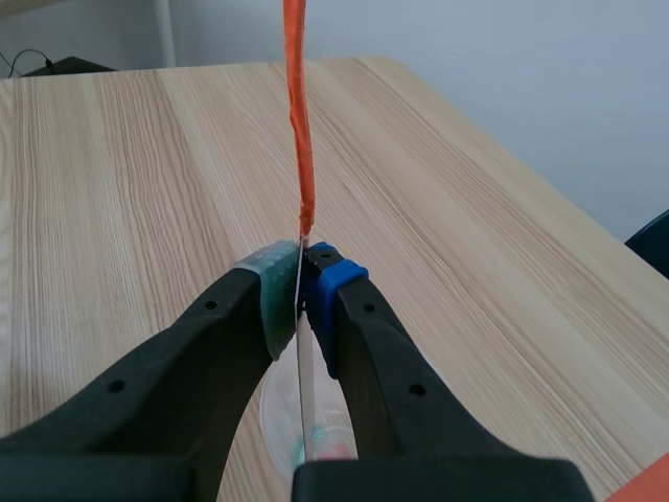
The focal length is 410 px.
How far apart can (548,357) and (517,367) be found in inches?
1.24

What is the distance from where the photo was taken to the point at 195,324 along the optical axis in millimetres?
79

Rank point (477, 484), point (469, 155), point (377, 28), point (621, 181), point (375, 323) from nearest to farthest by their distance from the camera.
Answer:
point (477, 484) < point (375, 323) < point (469, 155) < point (621, 181) < point (377, 28)

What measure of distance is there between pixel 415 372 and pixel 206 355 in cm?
3.9

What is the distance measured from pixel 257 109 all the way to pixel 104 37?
1082mm

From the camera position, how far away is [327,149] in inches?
19.12

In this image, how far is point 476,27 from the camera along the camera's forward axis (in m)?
0.821

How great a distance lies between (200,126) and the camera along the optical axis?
483 mm

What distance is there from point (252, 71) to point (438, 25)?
0.478 m

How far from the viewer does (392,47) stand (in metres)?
0.940

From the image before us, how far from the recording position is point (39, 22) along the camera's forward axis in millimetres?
1177

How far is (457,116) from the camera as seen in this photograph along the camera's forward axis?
58.7cm

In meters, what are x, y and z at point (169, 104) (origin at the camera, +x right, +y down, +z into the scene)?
(-0.214, -0.181, 0.509)

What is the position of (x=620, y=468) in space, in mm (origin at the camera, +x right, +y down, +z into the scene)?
(190, 149, 274)

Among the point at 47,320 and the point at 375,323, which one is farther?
the point at 47,320

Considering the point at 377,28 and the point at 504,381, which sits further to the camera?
the point at 377,28

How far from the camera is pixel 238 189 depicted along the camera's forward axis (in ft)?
1.366

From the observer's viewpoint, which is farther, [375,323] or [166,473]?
[375,323]

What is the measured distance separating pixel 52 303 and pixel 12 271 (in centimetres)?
5.1

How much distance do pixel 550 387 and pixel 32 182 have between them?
1.612 ft

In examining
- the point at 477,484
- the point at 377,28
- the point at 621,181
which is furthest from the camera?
the point at 377,28

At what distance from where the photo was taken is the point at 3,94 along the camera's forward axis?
1.565 feet

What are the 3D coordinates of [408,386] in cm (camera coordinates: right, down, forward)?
(1.1, 2.2, 6.6)
